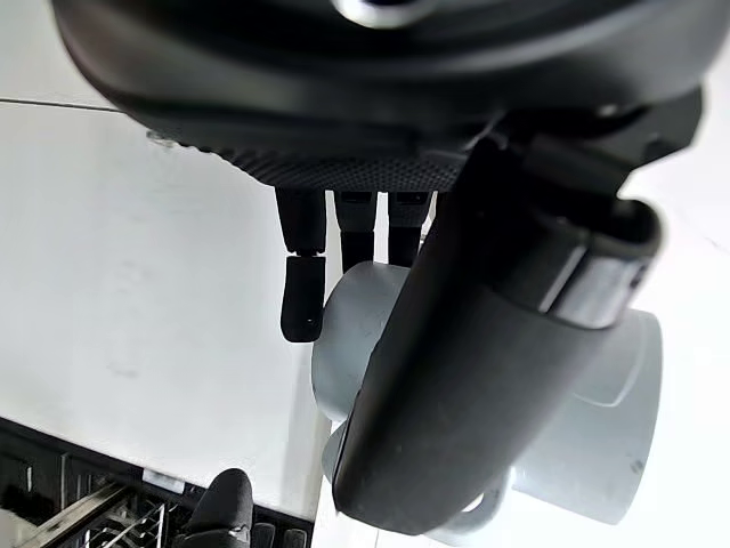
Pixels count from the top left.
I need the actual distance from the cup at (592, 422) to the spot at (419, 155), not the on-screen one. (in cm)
9 centimetres
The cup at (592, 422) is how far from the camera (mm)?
98 millimetres
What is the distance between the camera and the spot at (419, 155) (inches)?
2 inches
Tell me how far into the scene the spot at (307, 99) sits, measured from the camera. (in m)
0.04 metres
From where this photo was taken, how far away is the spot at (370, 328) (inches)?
5 inches
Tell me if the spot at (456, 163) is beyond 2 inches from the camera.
yes
